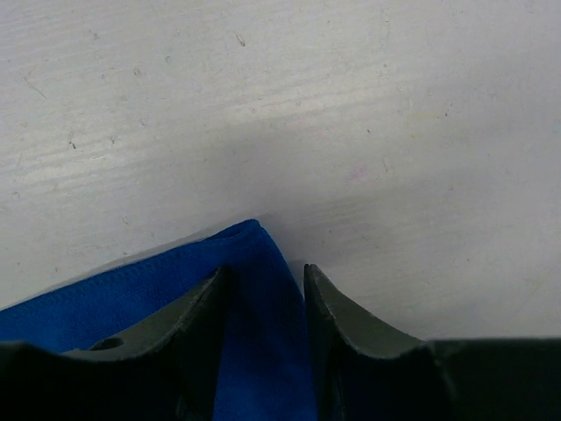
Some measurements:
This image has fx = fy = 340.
<question>I want to know how far the spot at (139, 17) is from the camera. Answer in a sentence.</question>
<answer>It's roughly 133 millimetres from the lens.</answer>
<question>depth of the spot at (45, 63)
Answer in a sentence.</question>
<answer>It's about 134 millimetres away.</answer>
<question>The spot at (152, 305) — depth? Tell me briefly.</question>
<answer>Roughly 149 millimetres.</answer>
